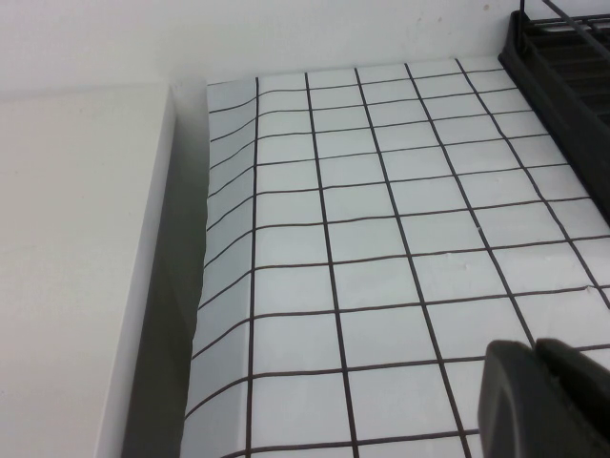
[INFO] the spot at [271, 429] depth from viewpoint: 34.5 cm
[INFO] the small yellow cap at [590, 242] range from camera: No small yellow cap in this image
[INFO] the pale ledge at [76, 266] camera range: 45.6 cm
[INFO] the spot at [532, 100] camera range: 60.5 cm
